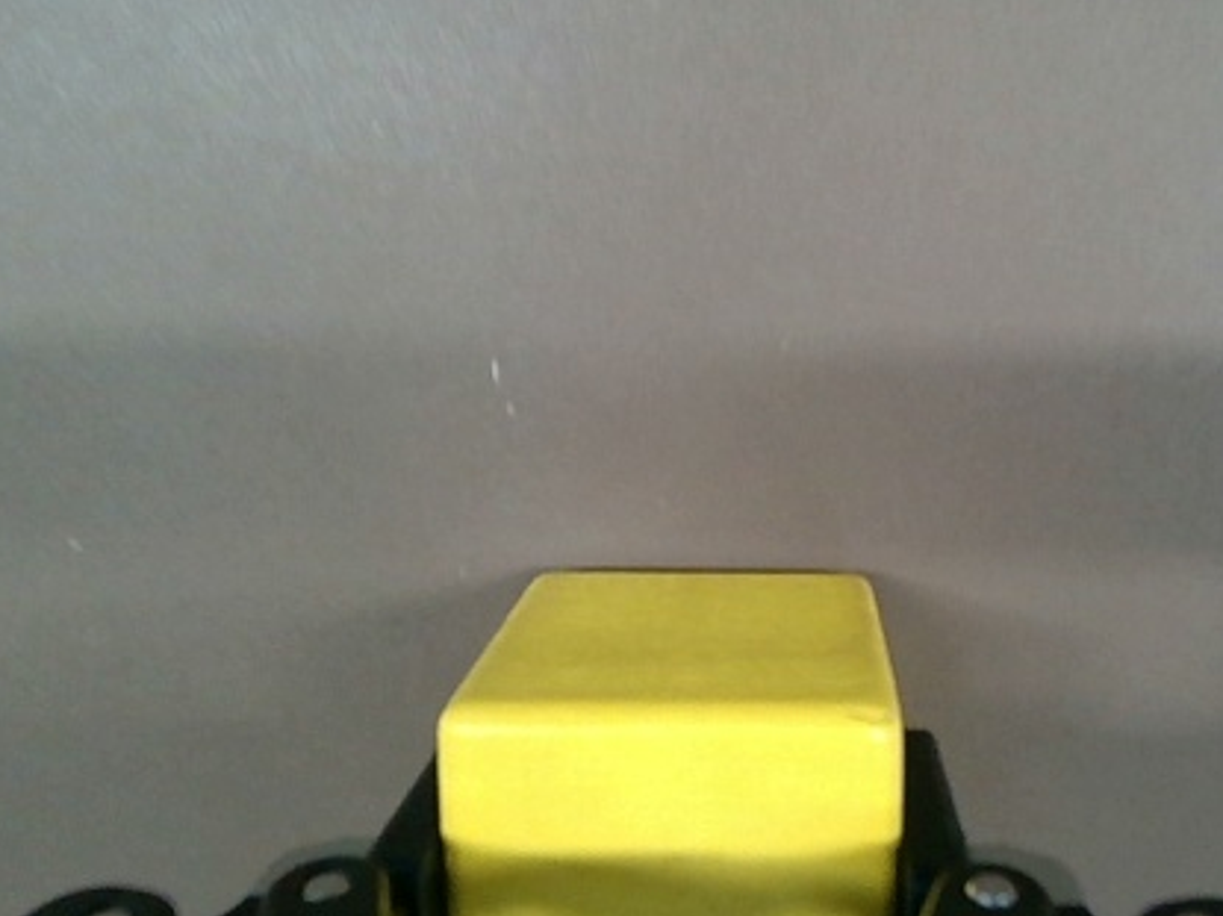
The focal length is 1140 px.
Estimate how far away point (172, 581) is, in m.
0.17
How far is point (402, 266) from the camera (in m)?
0.16
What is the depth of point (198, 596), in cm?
17.1
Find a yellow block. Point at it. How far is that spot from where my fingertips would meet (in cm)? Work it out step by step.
Where the fingertips would meet: pixel (698, 793), depth ~ 16.4 cm
Yellow block: pixel (670, 749), depth ~ 12.3 cm
Forward = object depth - fingertip depth = 12.3 - 16.4 = -4.1 cm
Right of the fingertips ~ 0.0 cm
Down from the fingertips ~ -2.0 cm
Total distance = sqrt(forward**2 + right**2 + down**2) = sqrt((-4.1)**2 + 0.0**2 + (-2.0)**2) = 4.6 cm
